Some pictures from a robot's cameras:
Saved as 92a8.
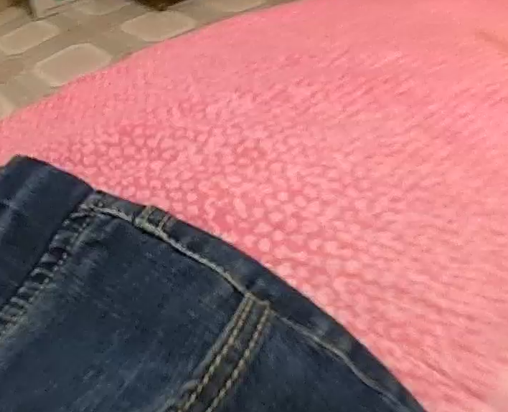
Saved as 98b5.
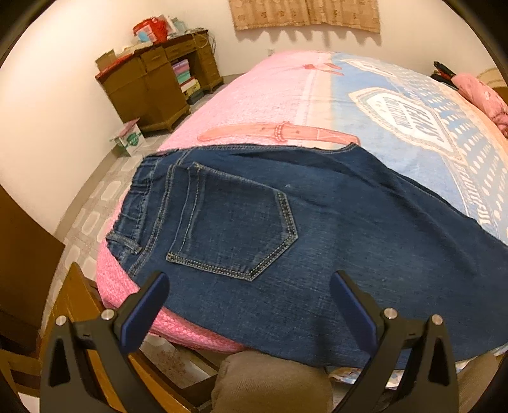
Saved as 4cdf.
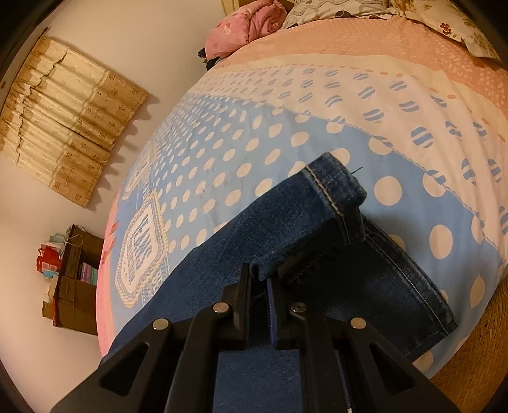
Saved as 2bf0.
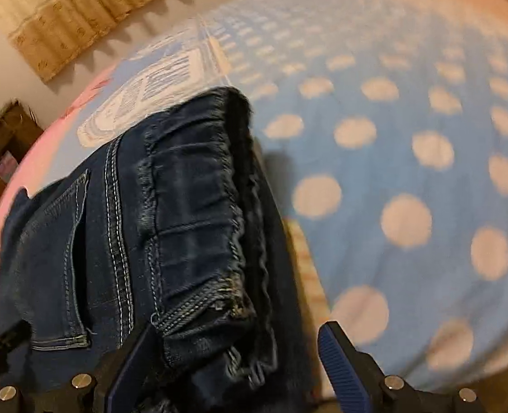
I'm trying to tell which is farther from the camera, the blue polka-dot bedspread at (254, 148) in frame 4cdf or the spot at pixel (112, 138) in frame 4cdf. The spot at pixel (112, 138) in frame 4cdf.
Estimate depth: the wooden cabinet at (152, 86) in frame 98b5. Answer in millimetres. About 1059 mm.
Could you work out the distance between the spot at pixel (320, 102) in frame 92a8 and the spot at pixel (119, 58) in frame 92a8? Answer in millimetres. About 967 mm.
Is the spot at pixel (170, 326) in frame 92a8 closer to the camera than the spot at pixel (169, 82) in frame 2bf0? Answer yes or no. Yes.
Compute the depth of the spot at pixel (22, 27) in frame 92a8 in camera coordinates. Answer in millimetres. About 1157 mm.
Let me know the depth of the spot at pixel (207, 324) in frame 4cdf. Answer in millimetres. About 63 mm.
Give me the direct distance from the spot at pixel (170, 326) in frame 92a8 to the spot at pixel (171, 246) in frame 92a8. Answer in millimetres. About 31 mm.
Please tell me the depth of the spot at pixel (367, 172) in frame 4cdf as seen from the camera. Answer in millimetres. About 173 mm.
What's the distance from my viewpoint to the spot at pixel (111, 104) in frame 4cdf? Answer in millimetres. About 1251 mm.
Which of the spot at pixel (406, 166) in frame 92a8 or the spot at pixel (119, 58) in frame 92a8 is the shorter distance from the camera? The spot at pixel (406, 166) in frame 92a8.
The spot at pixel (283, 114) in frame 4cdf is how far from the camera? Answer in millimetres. About 303 mm.
